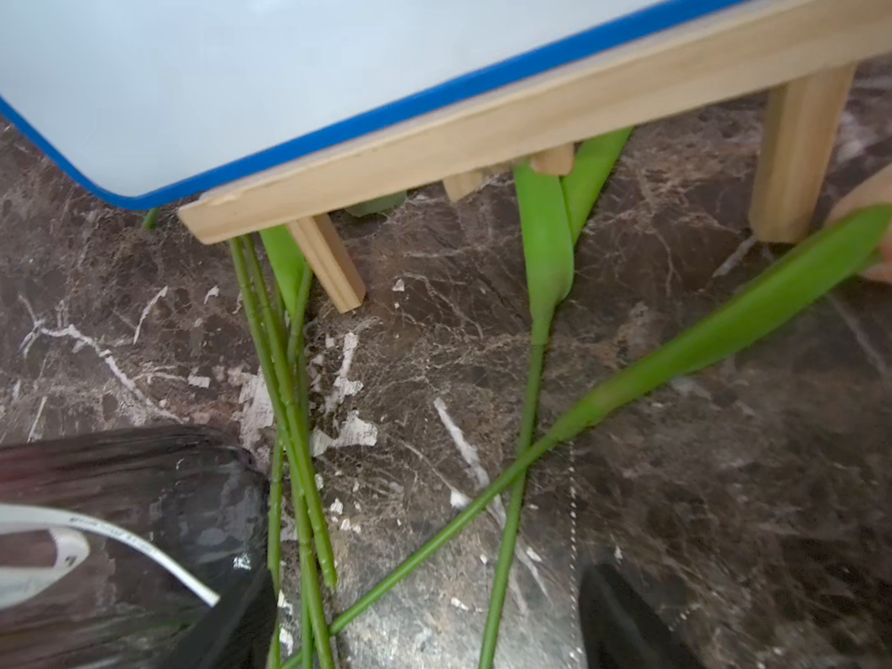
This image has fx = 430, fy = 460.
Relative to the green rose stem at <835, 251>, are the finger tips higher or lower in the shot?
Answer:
Lower.
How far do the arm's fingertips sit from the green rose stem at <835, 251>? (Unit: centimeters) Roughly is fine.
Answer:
Roughly 15 centimeters.
